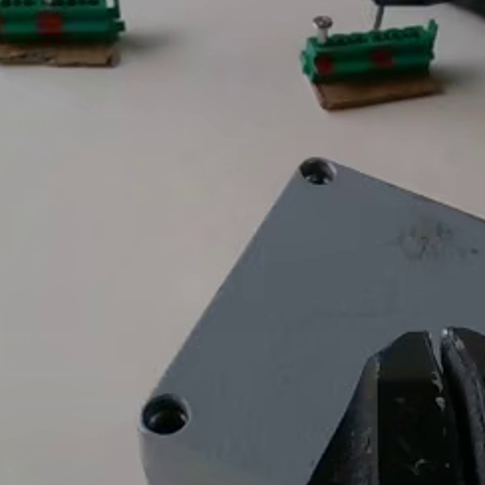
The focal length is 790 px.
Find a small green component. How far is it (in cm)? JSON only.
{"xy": [388, 52], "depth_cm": 26.7}
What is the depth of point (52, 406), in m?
0.190
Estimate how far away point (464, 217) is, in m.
0.173
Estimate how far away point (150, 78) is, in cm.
26.7
